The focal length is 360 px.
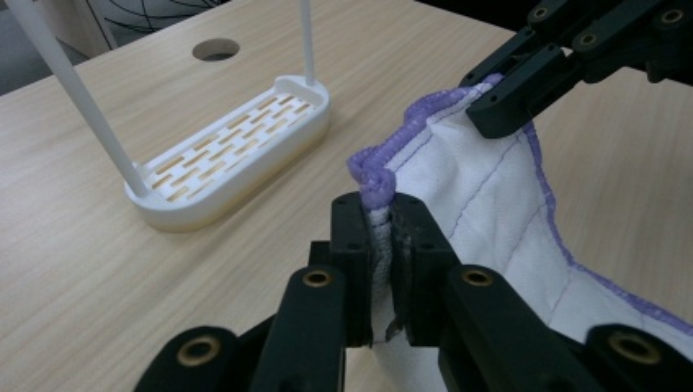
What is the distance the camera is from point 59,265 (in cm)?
21.0

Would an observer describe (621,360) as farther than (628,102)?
No

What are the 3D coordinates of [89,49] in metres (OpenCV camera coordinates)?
(-1.046, -0.596, 1.428)

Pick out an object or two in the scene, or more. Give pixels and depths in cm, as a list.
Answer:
- cloth [491,213]: 13.1 cm

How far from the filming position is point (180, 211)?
0.697ft

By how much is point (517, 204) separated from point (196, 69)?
1.076 ft

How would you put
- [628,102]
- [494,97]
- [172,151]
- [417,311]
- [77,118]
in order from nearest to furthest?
1. [417,311]
2. [494,97]
3. [172,151]
4. [77,118]
5. [628,102]

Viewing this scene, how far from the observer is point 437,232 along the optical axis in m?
0.08

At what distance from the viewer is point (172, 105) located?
0.31 metres

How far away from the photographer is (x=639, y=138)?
1.001ft

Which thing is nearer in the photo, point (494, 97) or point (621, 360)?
point (621, 360)

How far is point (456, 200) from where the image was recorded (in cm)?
12.4

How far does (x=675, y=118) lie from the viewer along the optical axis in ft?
1.06

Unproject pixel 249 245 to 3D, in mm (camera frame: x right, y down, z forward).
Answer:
(-61, 31, 224)

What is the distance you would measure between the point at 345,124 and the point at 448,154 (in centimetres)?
18.4

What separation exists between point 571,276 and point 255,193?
0.681ft

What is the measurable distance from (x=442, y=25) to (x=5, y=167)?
444 mm

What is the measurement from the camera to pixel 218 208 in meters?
0.23
